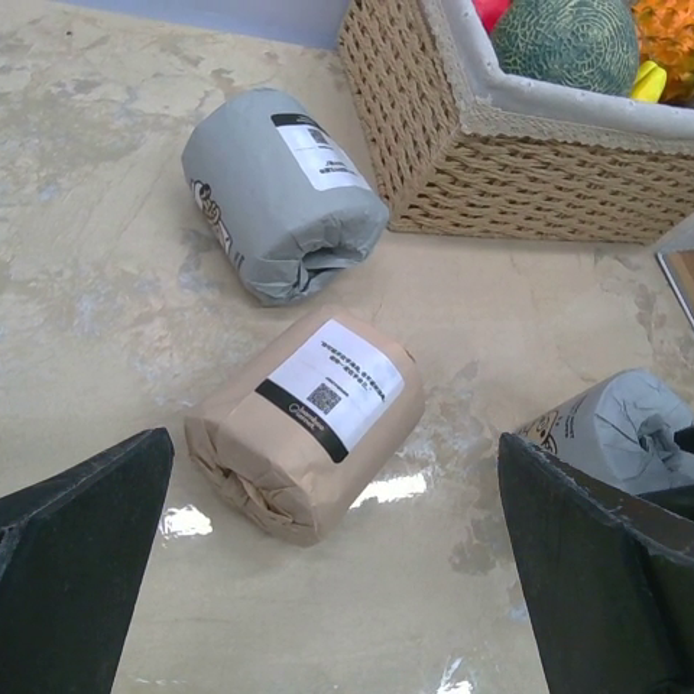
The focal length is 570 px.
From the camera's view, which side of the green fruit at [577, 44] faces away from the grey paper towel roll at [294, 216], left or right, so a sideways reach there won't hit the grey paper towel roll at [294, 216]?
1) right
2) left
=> 1
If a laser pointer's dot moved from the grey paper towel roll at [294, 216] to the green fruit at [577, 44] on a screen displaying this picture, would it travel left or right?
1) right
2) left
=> 1
